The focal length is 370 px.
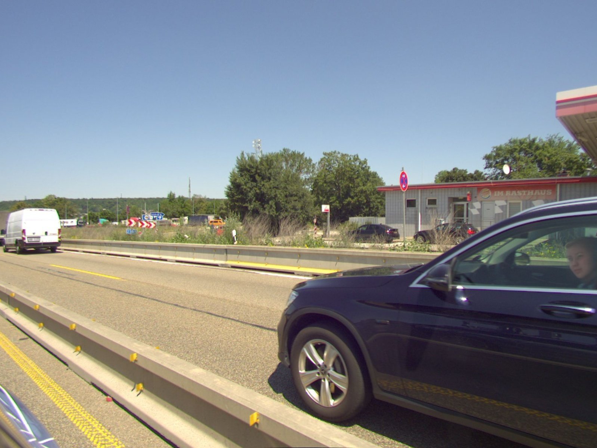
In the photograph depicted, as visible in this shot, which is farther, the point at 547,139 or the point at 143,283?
the point at 547,139

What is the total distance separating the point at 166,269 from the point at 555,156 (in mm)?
48061

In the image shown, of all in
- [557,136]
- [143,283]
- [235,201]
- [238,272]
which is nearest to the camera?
[143,283]

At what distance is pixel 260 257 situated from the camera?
12696 millimetres

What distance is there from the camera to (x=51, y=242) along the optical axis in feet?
77.0

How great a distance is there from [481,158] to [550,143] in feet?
28.7

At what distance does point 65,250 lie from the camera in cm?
2703

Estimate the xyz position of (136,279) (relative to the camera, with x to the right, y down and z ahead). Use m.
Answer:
(-4.98, 1.64, 11.61)

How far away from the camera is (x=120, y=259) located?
1907cm

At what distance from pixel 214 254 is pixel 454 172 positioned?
56691 mm

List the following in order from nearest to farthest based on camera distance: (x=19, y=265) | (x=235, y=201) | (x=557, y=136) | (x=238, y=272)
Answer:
(x=238, y=272)
(x=19, y=265)
(x=235, y=201)
(x=557, y=136)

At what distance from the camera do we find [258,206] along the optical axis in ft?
126

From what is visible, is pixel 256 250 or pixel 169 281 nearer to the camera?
pixel 169 281

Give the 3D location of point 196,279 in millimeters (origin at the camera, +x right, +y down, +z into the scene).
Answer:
(-3000, 1592, 11081)

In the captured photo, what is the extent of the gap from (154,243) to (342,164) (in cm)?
4917

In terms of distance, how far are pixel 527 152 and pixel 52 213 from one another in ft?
172

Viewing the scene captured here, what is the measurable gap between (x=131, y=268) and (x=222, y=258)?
11.7 feet

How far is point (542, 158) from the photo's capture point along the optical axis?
46.2m

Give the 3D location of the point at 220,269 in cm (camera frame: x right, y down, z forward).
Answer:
(-283, 161, 1367)

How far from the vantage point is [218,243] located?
15109 mm

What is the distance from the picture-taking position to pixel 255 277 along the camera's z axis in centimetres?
1149

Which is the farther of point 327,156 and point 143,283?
point 327,156

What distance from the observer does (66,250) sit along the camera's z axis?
1066 inches
